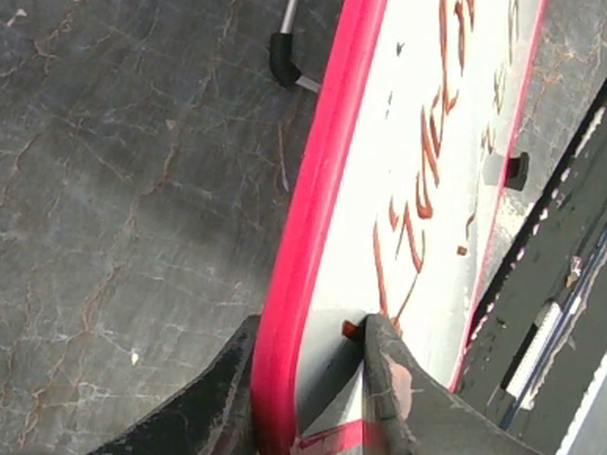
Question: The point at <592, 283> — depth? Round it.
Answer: roughly 46 cm

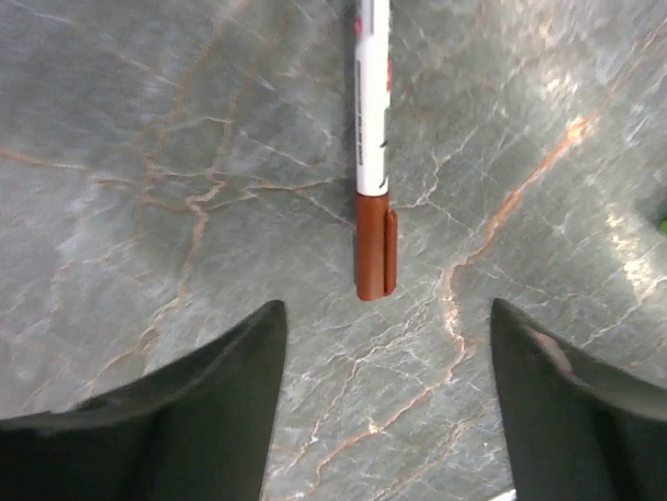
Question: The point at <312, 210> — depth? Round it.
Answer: roughly 16 cm

